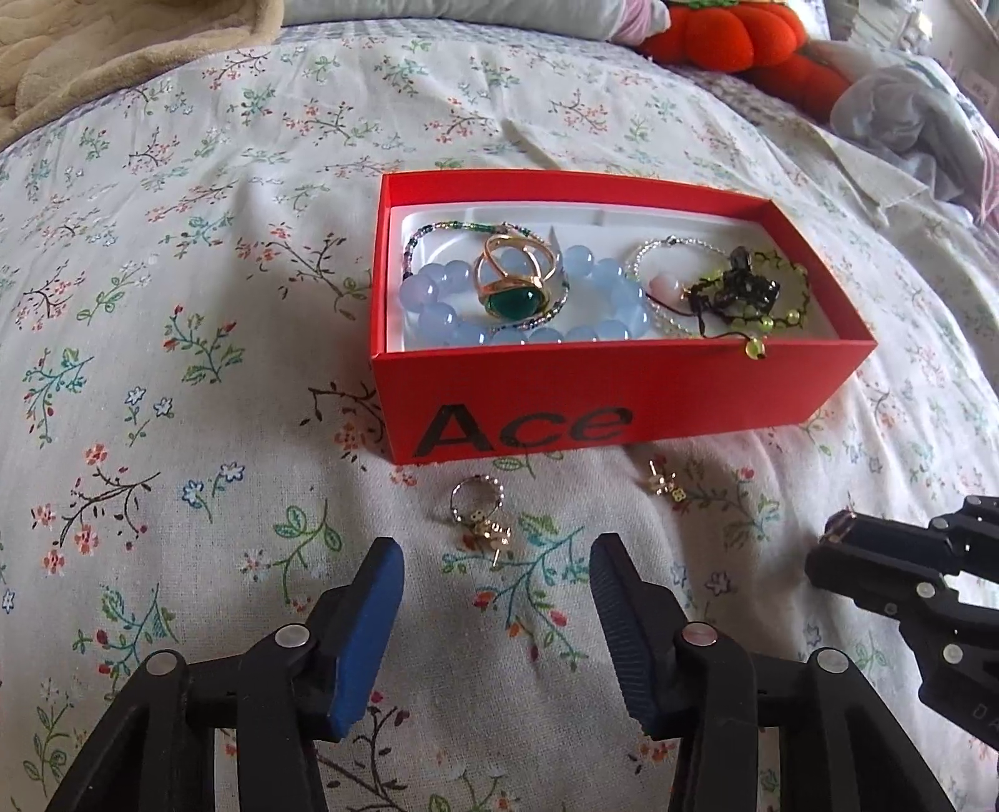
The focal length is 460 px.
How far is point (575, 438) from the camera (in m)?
0.157
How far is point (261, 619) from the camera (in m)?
0.113
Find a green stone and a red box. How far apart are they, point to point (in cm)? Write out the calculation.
Green stone: at (522, 303), depth ≈ 14.0 cm
Red box: at (476, 401), depth ≈ 12.8 cm
Offset across the image ≈ 3.4 cm
Depth offset = 14.0 - 12.8 = 1.2 cm
Total distance = sqrt(offset across the image^2 + depth offset^2) = sqrt(3.4^2 + 1.2^2) = 3.6 cm
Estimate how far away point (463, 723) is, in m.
0.108
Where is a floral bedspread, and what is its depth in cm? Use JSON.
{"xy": [195, 472], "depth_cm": 13.1}
